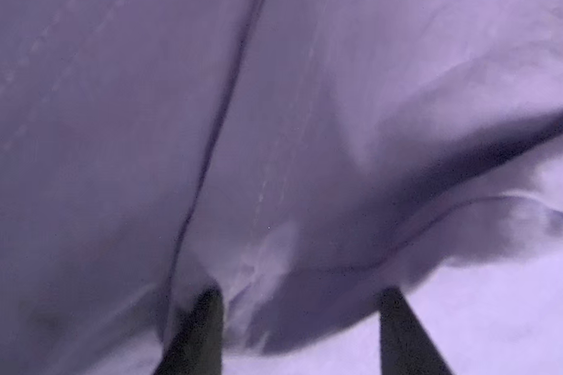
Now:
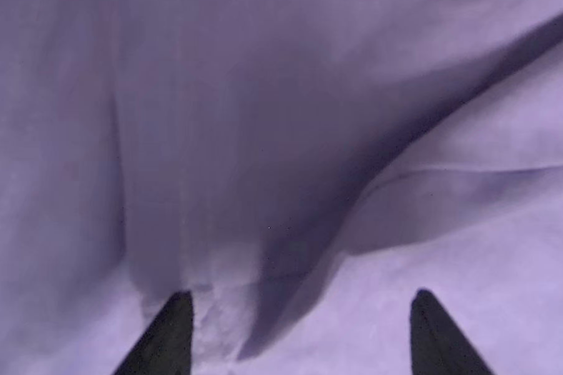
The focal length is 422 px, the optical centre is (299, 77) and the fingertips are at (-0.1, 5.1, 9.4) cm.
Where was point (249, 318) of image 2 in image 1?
[277, 310]
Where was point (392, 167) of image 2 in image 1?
[472, 184]
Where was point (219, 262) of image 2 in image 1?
[268, 244]
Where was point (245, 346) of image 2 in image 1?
[271, 340]
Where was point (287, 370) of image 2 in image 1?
[279, 367]
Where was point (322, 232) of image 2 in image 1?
[372, 227]
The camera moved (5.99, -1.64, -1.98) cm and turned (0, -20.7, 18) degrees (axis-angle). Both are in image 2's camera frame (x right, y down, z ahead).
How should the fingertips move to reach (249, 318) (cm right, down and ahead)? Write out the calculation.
Same point in image 1: (277, 310)
Lens distortion: small
Without the rotation = (277, 310) rotated by (0, 20.7, -18) degrees = (513, 299)
Shift in x = 513 - 249 = 264 px
Pixels from centre = 513 - 299 = 214 px
Depth = (focal length * move right - pixels from centre * move ahead) / shift = (422 * 5.99 - 214 * (-1.98)) / 264 = (2527.78 - (-423.72)) / 264 = 2951.5 / 264 = 11.2 cm
Right of the camera ≈ -1.3 cm
Down from the camera ≈ 6.0 cm
From the fingertips = (right, down, depth) - fingertips = (-1.3, 6.0, 11.2) - (-0.1, 5.1, 9.4) = (-1.2, 0.9, 1.8) cm
Between the fingers? maybe
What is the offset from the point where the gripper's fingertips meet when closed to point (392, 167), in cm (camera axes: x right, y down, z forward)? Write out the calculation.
Same point in image 1: (472, 184)
Lens distortion: small
Without the rotation = (472, 184) rotated by (0, 20.7, -18) degrees = (726, 110)
Shift in x = 726 - 392 = 334 px
Pixels from centre = 726 - 299 = 427 px
Depth = (focal length * move right - pixels from centre * move ahead) / shift = (422 * 5.99 - 427 * (-1.98)) / 334 = (2527.78 - (-845.46)) / 334 = 3373.24 / 334 = 10.1 cm
Right of the camera ≈ 2.2 cm
Down from the camera ≈ 2.0 cm
From the fingertips = (right, down, depth) - fingertips = (2.2, 2.0, 10.1) - (-0.1, 5.1, 9.4) = (2.3, -3.1, 0.7) cm
Between the fingers? no
